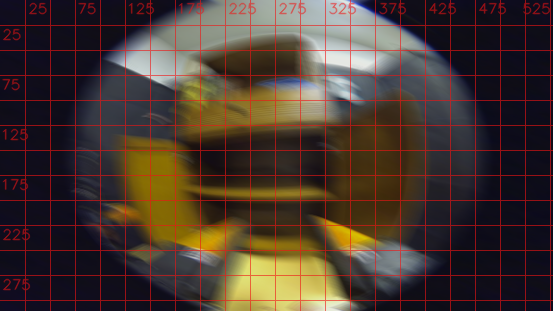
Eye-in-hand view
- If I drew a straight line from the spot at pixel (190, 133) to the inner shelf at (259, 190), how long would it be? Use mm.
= 337
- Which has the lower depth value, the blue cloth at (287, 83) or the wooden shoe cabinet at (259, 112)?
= wooden shoe cabinet
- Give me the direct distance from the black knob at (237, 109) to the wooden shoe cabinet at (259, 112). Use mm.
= 67
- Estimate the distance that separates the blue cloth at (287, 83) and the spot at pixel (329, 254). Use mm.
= 550
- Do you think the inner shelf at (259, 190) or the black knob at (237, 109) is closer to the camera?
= black knob
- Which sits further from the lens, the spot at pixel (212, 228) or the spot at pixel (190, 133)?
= spot at pixel (212, 228)
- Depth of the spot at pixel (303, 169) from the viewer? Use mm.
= 756
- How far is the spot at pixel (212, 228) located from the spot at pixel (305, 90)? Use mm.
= 770
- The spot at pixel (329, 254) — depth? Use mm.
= 80
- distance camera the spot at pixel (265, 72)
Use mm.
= 721
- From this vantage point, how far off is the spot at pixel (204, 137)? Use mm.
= 405
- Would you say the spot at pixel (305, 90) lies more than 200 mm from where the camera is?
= yes
